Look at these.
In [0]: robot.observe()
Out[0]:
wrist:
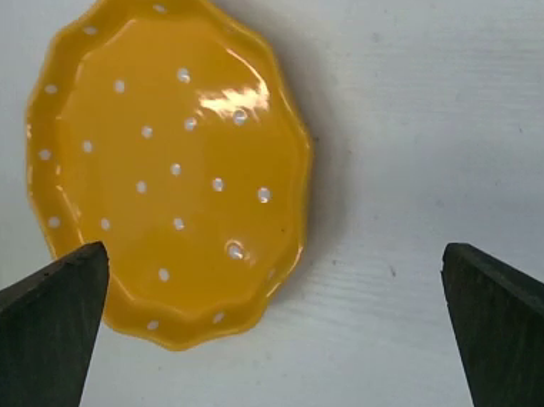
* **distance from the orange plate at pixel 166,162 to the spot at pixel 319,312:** 11.6 centimetres
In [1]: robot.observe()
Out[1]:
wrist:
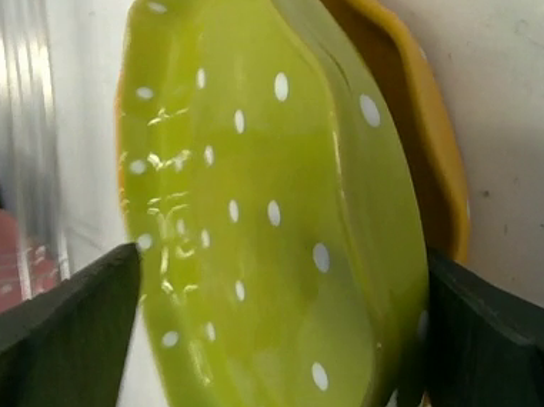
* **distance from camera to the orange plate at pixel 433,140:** 14.1 centimetres
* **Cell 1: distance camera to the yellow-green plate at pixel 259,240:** 19.3 centimetres
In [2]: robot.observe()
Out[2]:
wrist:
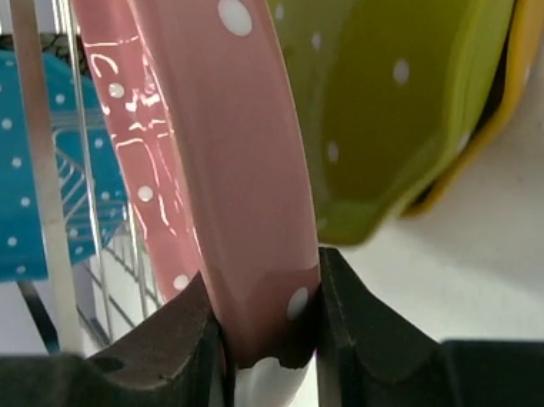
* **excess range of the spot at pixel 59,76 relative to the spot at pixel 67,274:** 8.6 centimetres
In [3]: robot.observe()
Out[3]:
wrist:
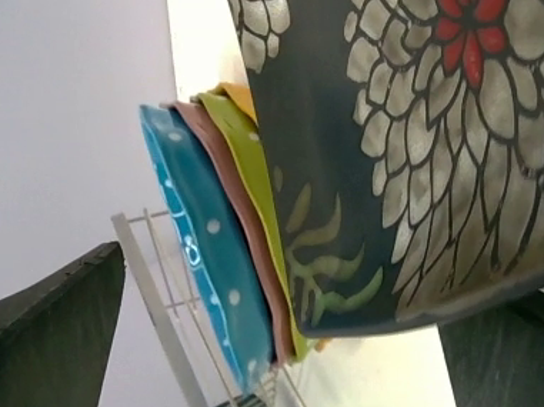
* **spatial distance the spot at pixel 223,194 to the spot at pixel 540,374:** 22.7 centimetres
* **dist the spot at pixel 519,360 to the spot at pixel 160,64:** 53.0 centimetres
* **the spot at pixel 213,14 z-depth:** 40.1 centimetres
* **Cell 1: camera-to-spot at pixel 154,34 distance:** 22.3 centimetres
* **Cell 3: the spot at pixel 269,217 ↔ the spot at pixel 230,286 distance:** 4.1 centimetres
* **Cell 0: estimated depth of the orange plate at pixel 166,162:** 31.2 centimetres
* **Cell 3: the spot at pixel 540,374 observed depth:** 8.7 centimetres
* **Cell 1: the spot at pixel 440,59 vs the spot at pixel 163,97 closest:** the spot at pixel 440,59
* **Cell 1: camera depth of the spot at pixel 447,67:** 15.9 centimetres
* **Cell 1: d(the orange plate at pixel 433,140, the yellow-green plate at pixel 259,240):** 7.5 centimetres
